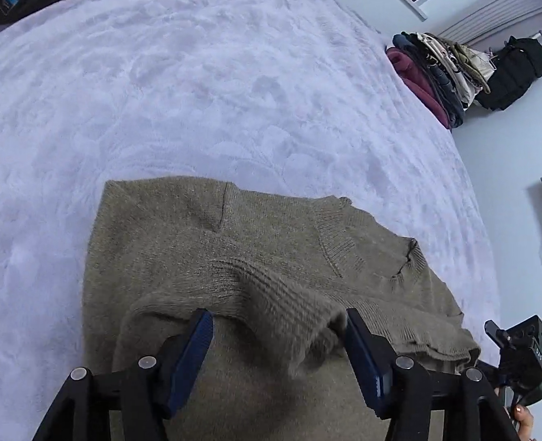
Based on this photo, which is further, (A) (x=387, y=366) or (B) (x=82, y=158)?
(B) (x=82, y=158)

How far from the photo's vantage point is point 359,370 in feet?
0.24

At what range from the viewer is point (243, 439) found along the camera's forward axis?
0.11 m

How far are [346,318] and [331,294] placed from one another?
3.30 inches

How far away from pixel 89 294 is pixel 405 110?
0.60 metres

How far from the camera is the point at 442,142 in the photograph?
544 millimetres

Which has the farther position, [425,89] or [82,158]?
[425,89]

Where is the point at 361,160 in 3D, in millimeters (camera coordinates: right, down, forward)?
(107, -73, 278)

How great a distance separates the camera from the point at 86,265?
0.386ft

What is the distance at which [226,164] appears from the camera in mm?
200

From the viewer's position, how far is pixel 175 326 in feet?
0.41

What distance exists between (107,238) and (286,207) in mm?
134

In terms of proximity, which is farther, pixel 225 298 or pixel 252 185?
pixel 252 185

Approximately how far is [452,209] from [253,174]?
0.42m

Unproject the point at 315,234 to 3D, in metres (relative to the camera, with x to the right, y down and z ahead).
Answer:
(0.036, 0.011, 0.201)

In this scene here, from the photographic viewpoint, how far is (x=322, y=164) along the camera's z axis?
0.25 meters

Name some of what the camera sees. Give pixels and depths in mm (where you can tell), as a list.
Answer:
- olive-brown knit sweater (257, 233): 179 mm
- lilac plush bed cover (192, 91): 207 mm
- black bag (514, 74)

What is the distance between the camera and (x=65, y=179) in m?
0.13
